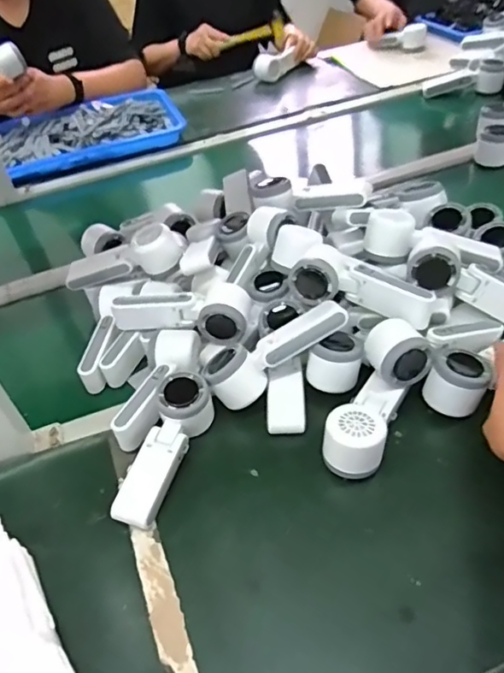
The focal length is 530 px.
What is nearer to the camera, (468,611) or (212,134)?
(468,611)

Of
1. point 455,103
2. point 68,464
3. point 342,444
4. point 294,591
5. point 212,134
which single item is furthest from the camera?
point 455,103

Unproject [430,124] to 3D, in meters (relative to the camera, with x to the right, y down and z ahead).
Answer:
(0.649, -0.766, 2.017)

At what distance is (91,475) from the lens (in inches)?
21.24

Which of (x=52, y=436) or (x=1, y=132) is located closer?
(x=52, y=436)

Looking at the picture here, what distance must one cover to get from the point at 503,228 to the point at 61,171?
86.3 cm

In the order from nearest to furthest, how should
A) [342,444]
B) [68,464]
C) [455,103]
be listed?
[342,444] < [68,464] < [455,103]

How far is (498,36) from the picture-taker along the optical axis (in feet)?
4.395

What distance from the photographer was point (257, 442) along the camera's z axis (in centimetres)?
56.3

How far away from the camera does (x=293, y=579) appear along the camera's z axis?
1.480ft

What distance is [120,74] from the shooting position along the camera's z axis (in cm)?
146.2

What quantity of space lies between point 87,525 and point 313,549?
0.729ft

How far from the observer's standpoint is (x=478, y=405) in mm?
554

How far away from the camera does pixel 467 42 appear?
134.6cm

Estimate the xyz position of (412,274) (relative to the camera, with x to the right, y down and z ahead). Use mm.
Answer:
(184, -69, 618)

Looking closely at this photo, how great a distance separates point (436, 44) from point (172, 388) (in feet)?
4.299

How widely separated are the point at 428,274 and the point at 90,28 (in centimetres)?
129.0

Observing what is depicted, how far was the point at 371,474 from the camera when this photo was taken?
51.2 centimetres

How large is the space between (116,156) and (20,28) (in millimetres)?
601

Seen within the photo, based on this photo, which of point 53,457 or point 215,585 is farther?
point 53,457

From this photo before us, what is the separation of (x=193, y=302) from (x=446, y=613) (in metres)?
0.419

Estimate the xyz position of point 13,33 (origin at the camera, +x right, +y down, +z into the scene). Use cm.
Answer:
(-62.2, -77.9, 143.5)

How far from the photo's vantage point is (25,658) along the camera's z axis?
1.317ft
